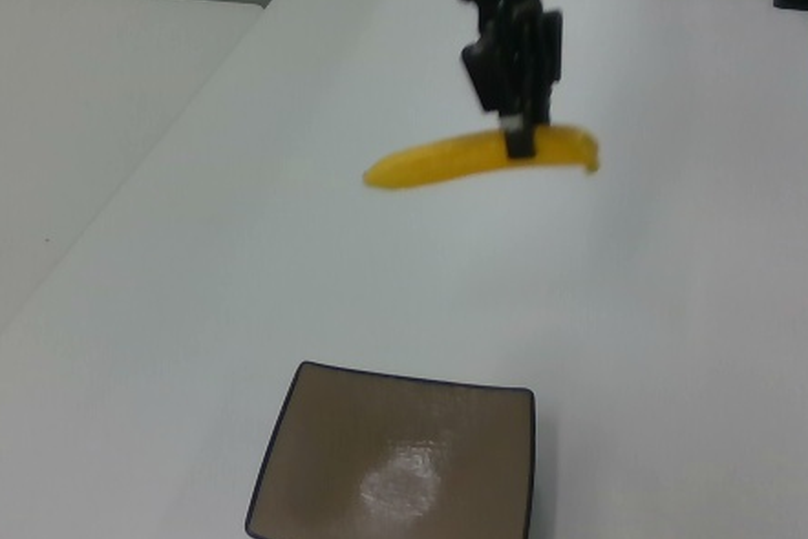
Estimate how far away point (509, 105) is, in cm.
85.0
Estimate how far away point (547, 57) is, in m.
0.885
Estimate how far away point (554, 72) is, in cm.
90.7
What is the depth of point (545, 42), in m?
0.881
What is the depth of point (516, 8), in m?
0.853
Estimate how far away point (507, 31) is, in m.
0.842
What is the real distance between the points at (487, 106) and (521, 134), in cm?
3.8
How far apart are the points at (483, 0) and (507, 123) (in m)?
0.098
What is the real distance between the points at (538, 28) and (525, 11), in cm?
1.7
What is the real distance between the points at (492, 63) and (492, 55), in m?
0.007
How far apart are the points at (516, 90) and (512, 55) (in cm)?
2.7
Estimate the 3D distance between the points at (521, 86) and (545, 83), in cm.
4.4
